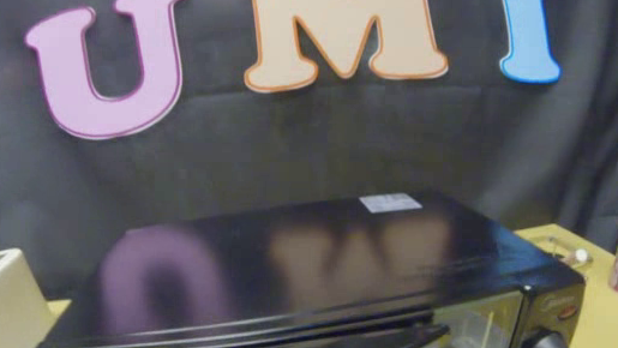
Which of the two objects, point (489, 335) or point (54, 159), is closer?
point (489, 335)

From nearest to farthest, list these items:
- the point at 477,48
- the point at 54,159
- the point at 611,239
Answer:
the point at 54,159
the point at 477,48
the point at 611,239

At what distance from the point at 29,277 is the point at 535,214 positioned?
98.0 centimetres

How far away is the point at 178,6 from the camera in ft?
1.97

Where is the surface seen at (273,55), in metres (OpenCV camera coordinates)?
(-0.058, -0.234, 0.643)

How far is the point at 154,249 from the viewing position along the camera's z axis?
29.6 centimetres

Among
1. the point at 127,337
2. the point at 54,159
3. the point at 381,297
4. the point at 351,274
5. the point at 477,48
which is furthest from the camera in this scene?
the point at 477,48

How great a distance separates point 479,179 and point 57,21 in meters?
0.89

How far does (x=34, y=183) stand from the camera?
1.997 ft

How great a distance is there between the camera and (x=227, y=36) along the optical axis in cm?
62.5

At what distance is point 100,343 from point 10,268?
361mm

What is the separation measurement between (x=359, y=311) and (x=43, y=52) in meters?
0.73

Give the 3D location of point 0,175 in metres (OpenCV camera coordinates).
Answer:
(-0.584, -0.040, 0.591)

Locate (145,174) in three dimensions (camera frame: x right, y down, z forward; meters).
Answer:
(-0.281, -0.010, 0.647)

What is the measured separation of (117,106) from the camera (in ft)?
2.02

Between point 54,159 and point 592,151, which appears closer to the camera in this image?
point 54,159

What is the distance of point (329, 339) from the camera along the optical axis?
0.569ft

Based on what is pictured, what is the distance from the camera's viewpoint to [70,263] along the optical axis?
2.127 feet

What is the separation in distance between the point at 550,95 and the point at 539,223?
340mm

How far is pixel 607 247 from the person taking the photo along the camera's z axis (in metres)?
0.82

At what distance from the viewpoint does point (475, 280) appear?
204 mm

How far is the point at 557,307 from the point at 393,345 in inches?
4.77

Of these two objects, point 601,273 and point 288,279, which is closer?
point 288,279
